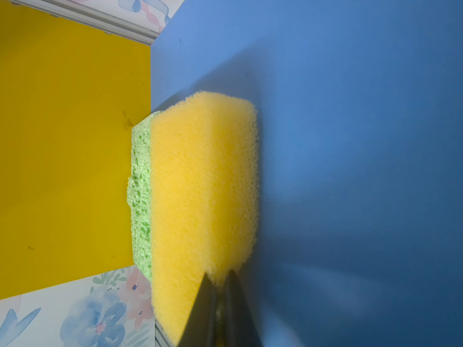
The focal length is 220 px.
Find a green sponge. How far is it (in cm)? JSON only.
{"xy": [138, 191], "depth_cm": 18.1}
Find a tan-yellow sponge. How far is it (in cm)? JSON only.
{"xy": [205, 132], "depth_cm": 8.5}
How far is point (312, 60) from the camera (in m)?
0.077
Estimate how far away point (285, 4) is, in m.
0.086
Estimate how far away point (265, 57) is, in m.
0.095
